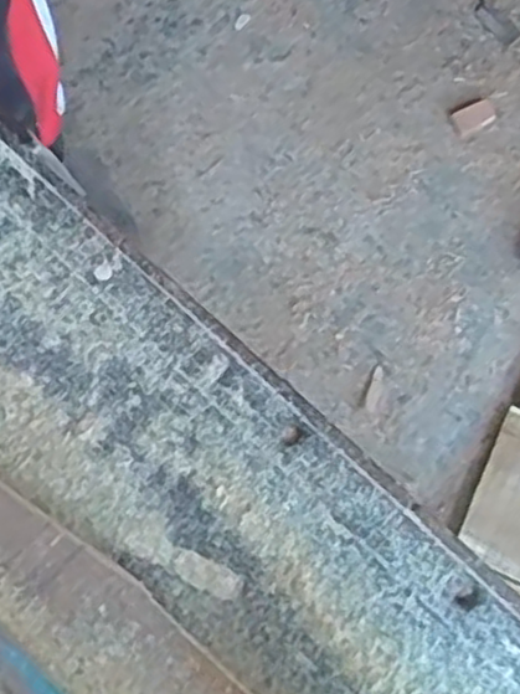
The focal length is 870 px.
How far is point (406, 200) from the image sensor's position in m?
0.960

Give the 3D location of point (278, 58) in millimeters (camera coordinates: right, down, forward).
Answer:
(22, -349, 1021)

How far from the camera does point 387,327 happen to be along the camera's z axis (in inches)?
36.25

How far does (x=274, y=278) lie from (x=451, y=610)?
0.586 m

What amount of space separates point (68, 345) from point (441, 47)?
77.8 centimetres

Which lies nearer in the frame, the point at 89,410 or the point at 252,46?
the point at 89,410

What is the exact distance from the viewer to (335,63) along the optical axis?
40.61 inches

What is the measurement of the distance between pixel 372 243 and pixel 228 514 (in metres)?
0.589

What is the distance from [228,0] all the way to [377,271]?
399 mm

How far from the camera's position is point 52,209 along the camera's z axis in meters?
0.447

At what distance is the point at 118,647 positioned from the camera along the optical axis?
37.2 centimetres

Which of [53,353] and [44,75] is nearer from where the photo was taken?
[53,353]

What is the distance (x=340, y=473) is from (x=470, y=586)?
7.5 cm

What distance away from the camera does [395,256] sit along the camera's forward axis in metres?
0.947

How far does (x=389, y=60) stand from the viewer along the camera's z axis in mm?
1033

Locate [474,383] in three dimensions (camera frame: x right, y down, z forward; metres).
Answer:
(0.223, 0.036, 0.905)

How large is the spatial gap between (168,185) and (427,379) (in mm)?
360

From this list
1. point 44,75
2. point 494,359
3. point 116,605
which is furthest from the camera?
point 494,359

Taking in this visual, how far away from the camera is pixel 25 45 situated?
0.752 metres

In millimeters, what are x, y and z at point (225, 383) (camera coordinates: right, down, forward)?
(-17, 16, 421)

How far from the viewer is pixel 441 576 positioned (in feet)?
1.308

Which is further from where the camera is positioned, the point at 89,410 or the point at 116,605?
the point at 89,410

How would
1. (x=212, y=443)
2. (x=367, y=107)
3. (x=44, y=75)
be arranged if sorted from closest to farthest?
(x=212, y=443) → (x=44, y=75) → (x=367, y=107)
